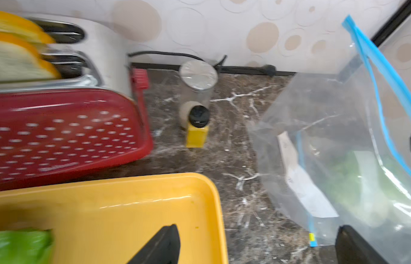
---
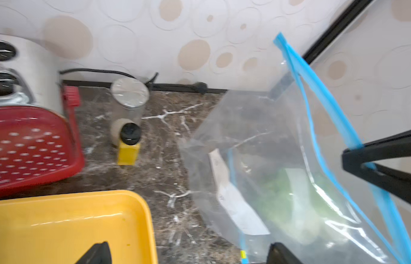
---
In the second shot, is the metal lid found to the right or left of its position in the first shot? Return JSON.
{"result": "left"}
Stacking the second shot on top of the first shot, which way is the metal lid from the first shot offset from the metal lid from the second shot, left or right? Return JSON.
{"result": "right"}
